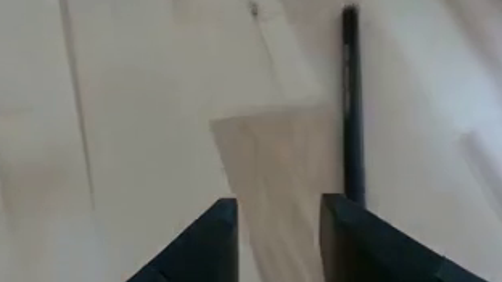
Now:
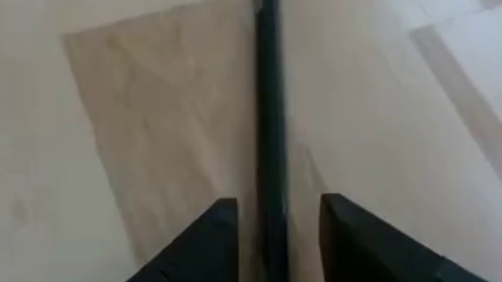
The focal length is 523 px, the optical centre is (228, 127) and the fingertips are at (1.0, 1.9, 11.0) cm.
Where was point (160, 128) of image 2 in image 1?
[277, 190]
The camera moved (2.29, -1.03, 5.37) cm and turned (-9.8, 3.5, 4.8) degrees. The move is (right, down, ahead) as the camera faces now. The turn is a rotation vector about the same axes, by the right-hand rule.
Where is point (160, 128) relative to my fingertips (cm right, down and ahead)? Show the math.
Same point in image 1: (277, 190)
Lens distortion: small
With the camera's turn undone = (277, 190) rotated by (9.8, -3.5, -4.8) degrees = (246, 97)
Disparity in x = 246 - 160 = 86 px
Pixels from centre = 246 - 228 = 18 px
Depth = (focal length * move right - pixels from centre * move ahead) / disparity = (523 * 2.29 - 18 * 5.37) / 86 = (1197.67 - 96.66) / 86 = 1101.01 / 86 = 12.8 cm
Right of the camera = (x - centre x) * depth / focal length = (160 - 228) * 12.8 / 523 = -1.7 cm
Down from the camera = (y - centre y) * depth / focal length = (128 - 127) * 12.8 / 523 = 0.0 cm
Offset = (right, down, depth) - fingertips = (-1.7, 0.0, 12.8) - (1.0, 1.9, 11.0) = (-2.7, -1.9, 1.8) cm
Would closing now pinch that exact spot? no
